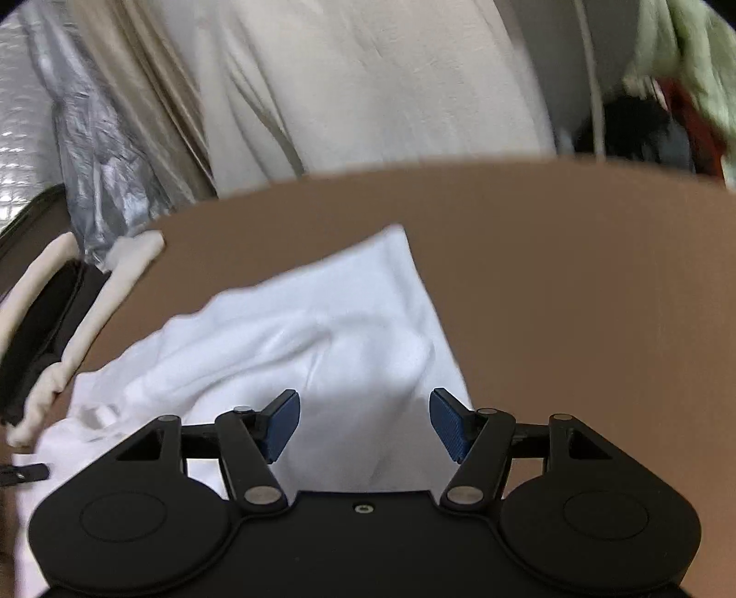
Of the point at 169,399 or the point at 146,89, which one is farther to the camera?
the point at 146,89

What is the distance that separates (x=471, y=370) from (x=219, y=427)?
143 mm

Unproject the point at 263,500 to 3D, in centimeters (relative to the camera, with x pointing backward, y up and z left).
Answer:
(-5.5, -3.3, 1.8)

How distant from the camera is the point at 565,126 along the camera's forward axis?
0.55m

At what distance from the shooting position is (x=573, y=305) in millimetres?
190

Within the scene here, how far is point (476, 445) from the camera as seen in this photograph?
0.250ft

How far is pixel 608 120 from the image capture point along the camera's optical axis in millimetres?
460

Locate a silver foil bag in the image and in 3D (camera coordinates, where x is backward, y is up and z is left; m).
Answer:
(92,161), at (-0.828, 0.556, 0.957)

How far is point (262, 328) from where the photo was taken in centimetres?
25.6

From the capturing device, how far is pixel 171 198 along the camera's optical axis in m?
1.11

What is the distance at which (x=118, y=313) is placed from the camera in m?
0.46

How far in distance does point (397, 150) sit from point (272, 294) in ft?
1.37

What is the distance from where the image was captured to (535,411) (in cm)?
15.7

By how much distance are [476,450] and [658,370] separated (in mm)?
154

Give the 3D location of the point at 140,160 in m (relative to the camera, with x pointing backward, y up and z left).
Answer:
(-0.977, 0.590, 0.832)

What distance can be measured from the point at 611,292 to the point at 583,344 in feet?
0.16

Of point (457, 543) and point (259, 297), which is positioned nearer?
point (457, 543)

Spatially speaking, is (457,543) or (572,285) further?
(572,285)
